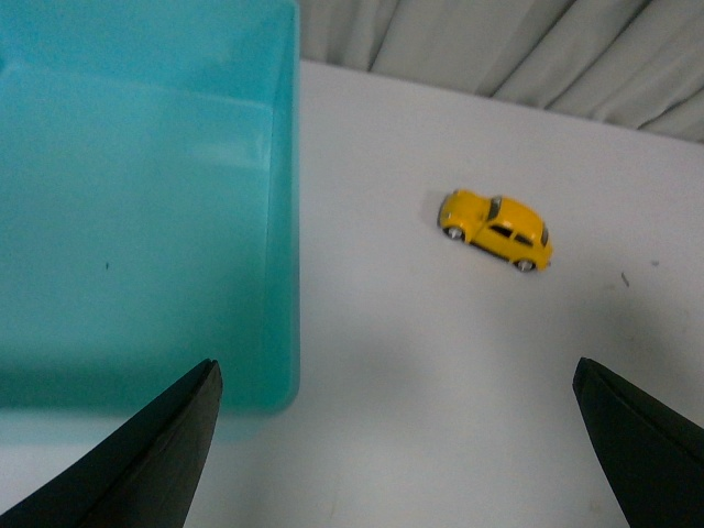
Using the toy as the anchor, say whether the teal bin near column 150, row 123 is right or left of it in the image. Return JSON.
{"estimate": "left"}

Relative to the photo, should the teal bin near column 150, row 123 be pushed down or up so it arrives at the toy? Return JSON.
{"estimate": "down"}

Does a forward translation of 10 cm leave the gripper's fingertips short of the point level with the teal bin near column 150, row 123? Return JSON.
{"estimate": true}

